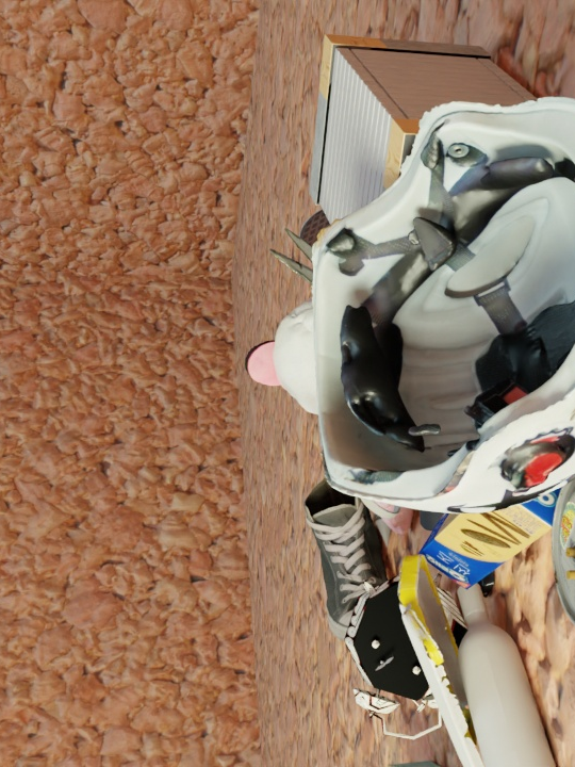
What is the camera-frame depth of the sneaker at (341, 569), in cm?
121.1
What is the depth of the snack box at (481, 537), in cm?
77.2
